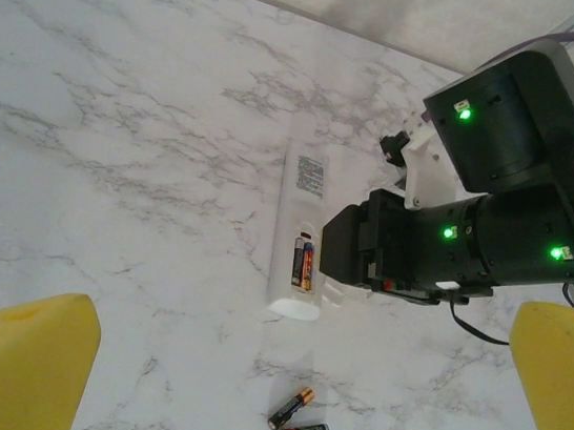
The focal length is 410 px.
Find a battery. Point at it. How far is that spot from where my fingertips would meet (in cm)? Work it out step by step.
Where the fingertips would meet: at (305, 320), depth ≈ 9.5 cm
Battery: at (275, 422), depth ≈ 31.0 cm
Ahead = object depth - fingertip depth = 31.0 - 9.5 = 21.5 cm
Right of the fingertips ≈ -2.0 cm
Down from the fingertips ≈ 14.5 cm
Straight-line distance = sqrt(ahead^2 + right^2 + down^2) = sqrt(21.5^2 + (-2.0)^2 + 14.5^2) = 26.0 cm
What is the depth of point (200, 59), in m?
0.44
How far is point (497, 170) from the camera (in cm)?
20.6
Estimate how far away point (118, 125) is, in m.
0.36
